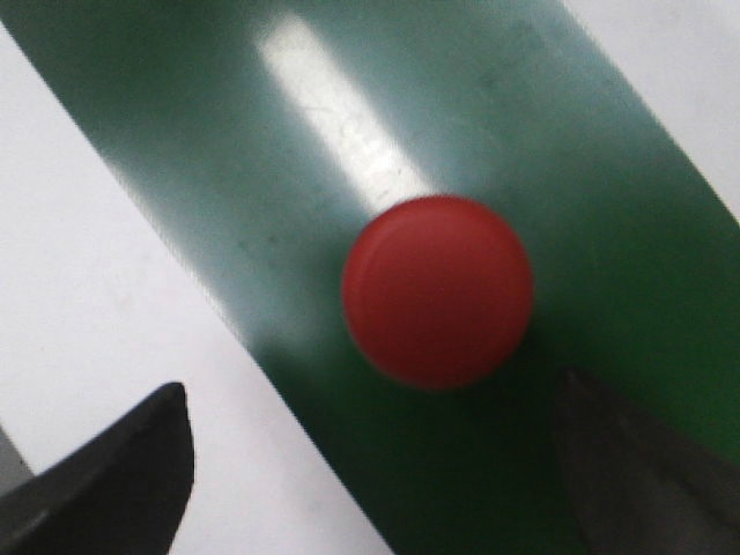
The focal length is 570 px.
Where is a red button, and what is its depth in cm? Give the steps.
Location: (437, 283)
Edge pixels: (437, 197), (437, 389)
Apparent span = 389 − 197 = 192 px
Actual span ≈ 4.0 cm
Depth = focal length × actual span ÷ apparent span = 570 × 4.0 ÷ 192 = 11.9 cm
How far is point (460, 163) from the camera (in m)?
0.183
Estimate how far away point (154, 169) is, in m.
0.193
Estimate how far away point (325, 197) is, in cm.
18.8
